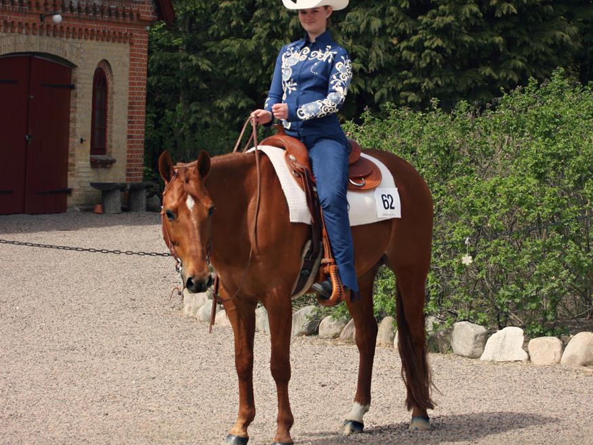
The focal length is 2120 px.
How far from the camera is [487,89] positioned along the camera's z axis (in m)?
53.8

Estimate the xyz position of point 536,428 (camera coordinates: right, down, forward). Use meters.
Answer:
(1.56, 1.34, 13.77)

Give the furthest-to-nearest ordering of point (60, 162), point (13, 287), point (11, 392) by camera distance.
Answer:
point (60, 162), point (13, 287), point (11, 392)

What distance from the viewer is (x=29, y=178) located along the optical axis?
42.5m

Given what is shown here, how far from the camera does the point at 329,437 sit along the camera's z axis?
13.3 metres

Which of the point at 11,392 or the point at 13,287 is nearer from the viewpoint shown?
the point at 11,392

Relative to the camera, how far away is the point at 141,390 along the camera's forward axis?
15.8 metres

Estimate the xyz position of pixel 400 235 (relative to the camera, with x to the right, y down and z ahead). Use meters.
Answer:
(0.71, 0.09, 14.33)

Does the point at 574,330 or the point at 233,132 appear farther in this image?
the point at 233,132

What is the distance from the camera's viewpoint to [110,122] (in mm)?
44892

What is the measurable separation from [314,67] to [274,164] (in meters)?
0.90

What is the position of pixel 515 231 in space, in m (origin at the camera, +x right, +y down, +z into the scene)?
(2.03, 0.09, 19.58)

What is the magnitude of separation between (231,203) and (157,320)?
9.77 metres

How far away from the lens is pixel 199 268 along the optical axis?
1131 cm

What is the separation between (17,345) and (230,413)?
4.95m

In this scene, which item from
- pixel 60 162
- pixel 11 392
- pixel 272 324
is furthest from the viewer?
pixel 60 162

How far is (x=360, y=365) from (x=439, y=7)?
38303 mm

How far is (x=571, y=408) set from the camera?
14.9m

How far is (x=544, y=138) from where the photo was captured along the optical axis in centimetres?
2178

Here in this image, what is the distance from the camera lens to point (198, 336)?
20183 millimetres

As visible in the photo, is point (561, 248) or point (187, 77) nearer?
point (561, 248)

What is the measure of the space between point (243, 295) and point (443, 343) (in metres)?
6.48

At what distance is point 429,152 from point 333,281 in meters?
9.25
